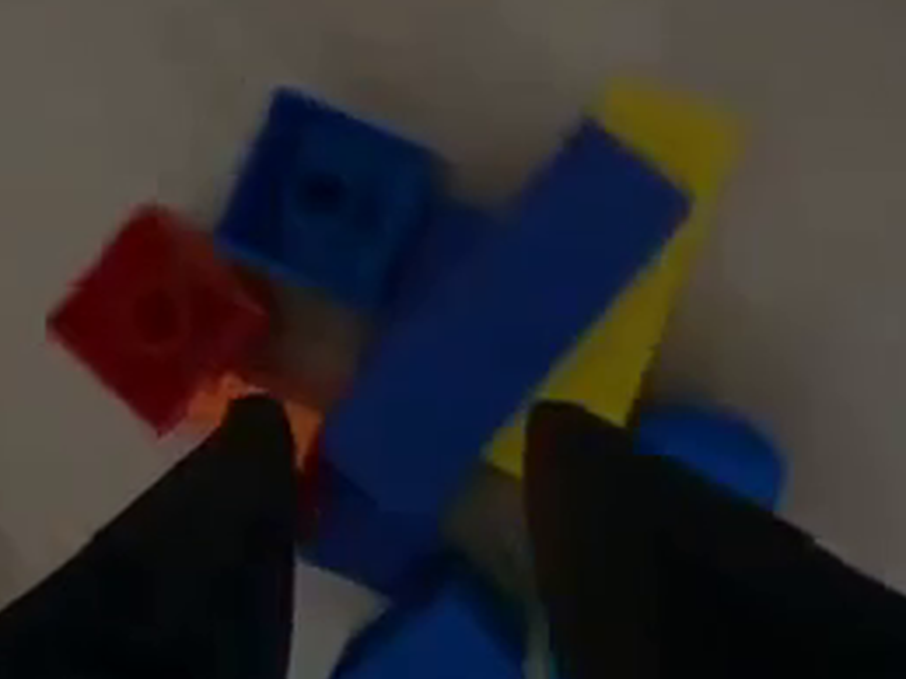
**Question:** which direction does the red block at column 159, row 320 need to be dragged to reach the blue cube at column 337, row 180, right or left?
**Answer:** Right

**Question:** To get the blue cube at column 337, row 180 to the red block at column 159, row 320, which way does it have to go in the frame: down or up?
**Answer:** Down

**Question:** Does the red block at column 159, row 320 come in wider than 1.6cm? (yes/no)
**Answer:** Yes

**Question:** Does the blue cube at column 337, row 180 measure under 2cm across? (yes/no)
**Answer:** No

